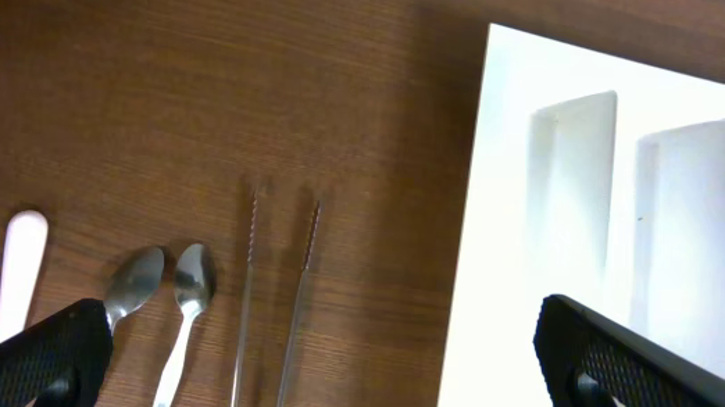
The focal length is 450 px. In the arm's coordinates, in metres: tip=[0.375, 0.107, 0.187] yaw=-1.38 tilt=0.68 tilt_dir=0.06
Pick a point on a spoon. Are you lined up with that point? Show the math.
Spoon: pixel (196, 277)
Going straight down, the gripper lands at: (291, 282)
Offset right in the image ≈ -0.058 m
Offset up in the image ≈ 0.003 m
Image right, in the arm's axes = (cos(yaw), sin(yaw)) = (cos(-1.38), sin(-1.38)) = (0.190, -0.982)
Image up, in the arm's axes = (-sin(yaw), cos(yaw)) = (0.982, 0.190)
Move = offset right × image right + offset up × image up = -0.058 × (0.190, -0.982) + 0.003 × (0.982, 0.190) = (-0.008, 0.058) m
Target = tip + move = (0.375, 0.107) + (-0.008, 0.058) = (0.367, 0.165) m
Length of the move = √((-0.008)² + 0.058²) = 0.059 m
Lined up (within 0.02 m)? 0.059 ≥ 0.02, so no
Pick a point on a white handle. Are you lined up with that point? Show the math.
White handle: pixel (27, 228)
Going straight down, the gripper lands at: (291, 282)
Offset right in the image ≈ -0.161 m
Offset up in the image ≈ 0.030 m
Image right, in the arm's axes = (cos(yaw), sin(yaw)) = (cos(-1.38), sin(-1.38)) = (0.190, -0.982)
Image up, in the arm's axes = (-sin(yaw), cos(yaw)) = (0.982, 0.190)
Move = offset right × image right + offset up × image up = -0.161 × (0.190, -0.982) + 0.030 × (0.982, 0.190) = (-0.001, 0.164) m
Target = tip + move = (0.375, 0.107) + (-0.001, 0.164) = (0.374, 0.271) m
Length of the move = √((-0.001)² + 0.164²) = 0.164 m
Lined up (within 0.02 m)? 0.164 ≥ 0.02, so no
